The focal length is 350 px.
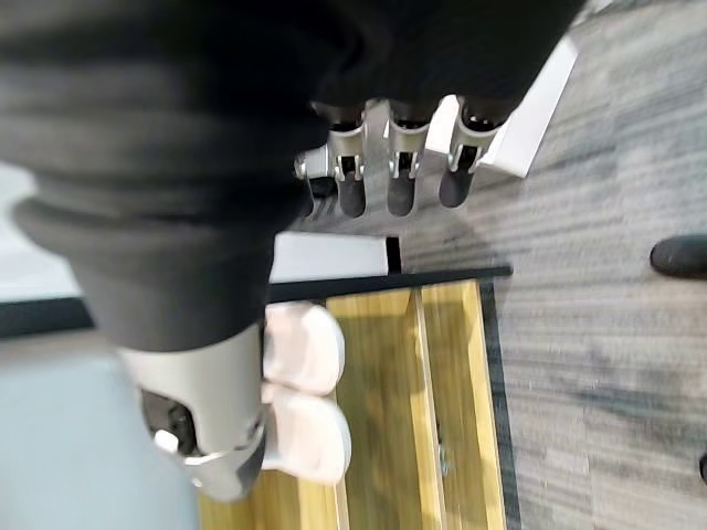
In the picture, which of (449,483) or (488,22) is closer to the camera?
(488,22)

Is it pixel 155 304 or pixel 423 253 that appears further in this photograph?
pixel 423 253

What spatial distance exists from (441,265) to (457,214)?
0.396 feet

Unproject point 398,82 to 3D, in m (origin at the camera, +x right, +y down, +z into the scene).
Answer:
(0.012, -0.038, 0.067)

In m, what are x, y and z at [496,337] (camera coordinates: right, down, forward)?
(0.330, 0.117, 0.723)

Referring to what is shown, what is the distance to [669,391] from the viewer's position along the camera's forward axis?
1.723 ft

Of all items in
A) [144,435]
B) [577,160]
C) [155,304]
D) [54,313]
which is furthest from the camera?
[577,160]

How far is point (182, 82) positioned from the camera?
41 millimetres

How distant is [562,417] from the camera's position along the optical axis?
2.098 ft

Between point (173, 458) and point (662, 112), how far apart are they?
742mm

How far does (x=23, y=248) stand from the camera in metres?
0.419

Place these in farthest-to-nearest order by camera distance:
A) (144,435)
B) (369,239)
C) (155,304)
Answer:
(369,239) → (144,435) → (155,304)

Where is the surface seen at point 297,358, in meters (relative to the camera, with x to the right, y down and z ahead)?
(-0.046, 0.088, 0.396)

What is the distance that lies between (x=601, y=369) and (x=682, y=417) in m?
0.118

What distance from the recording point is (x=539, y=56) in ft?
0.220

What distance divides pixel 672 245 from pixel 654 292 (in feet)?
0.245

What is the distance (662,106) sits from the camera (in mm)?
514

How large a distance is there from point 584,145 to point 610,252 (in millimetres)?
187

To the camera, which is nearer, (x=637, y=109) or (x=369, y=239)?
(x=637, y=109)

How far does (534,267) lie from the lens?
662 mm

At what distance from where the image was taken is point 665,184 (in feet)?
1.703

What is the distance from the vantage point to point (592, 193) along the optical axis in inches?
23.19

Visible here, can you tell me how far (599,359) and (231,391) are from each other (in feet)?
2.329
